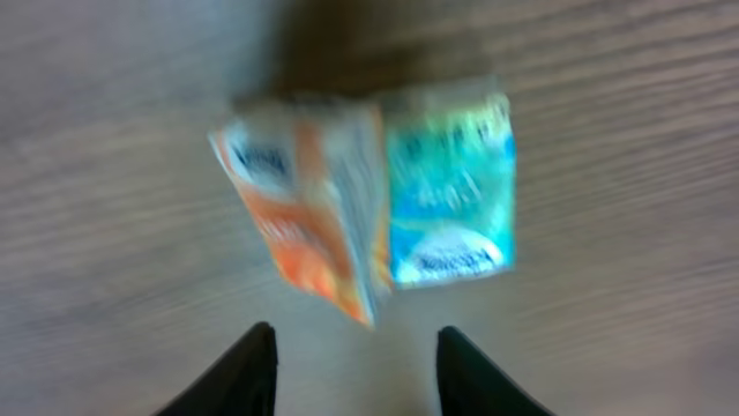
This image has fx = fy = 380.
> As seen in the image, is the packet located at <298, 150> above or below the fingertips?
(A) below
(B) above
(B) above
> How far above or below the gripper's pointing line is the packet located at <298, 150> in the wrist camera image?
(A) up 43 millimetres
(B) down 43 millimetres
(A) up 43 millimetres
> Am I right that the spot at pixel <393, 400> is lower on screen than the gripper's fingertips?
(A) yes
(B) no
(A) yes
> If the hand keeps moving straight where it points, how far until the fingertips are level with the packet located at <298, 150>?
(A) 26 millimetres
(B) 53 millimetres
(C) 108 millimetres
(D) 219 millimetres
(A) 26 millimetres
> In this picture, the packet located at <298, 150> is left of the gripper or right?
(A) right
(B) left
(B) left
